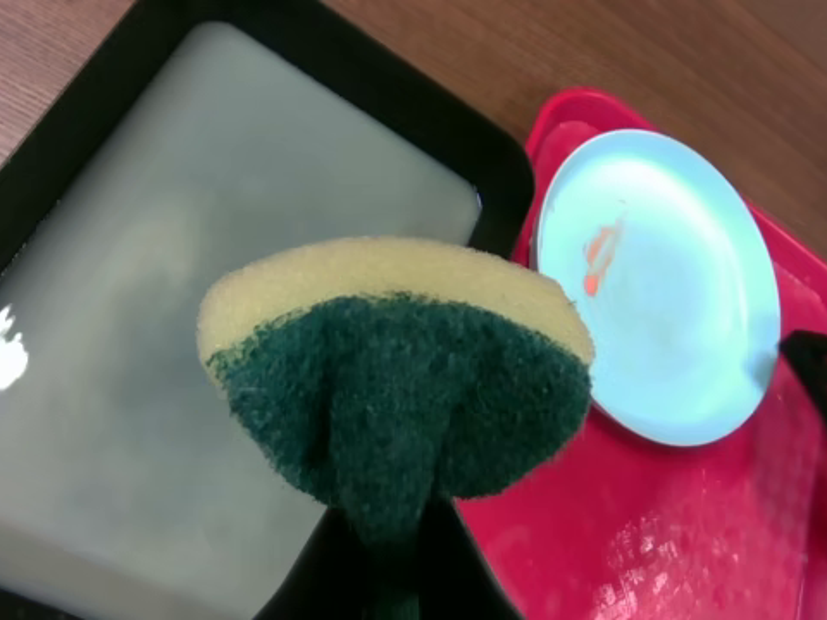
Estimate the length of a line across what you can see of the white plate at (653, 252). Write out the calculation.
Physical size ≈ 18.6 cm
Edges: (598, 136), (728, 433)
Size in the image = √((728 − 598)² + (433 − 136)²) = 324 px
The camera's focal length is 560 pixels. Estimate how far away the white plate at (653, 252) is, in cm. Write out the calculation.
Depth = focal length × physical size / size in the image = 560 × 18.6 / 324 = 32.1 cm
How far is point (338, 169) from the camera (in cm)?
27.5
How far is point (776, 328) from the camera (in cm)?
34.0
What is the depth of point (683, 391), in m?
0.326
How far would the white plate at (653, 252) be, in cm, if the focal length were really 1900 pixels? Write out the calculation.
Depth = focal length × physical size / size in the image = 1900 × 18.6 / 324 = 109.1 cm
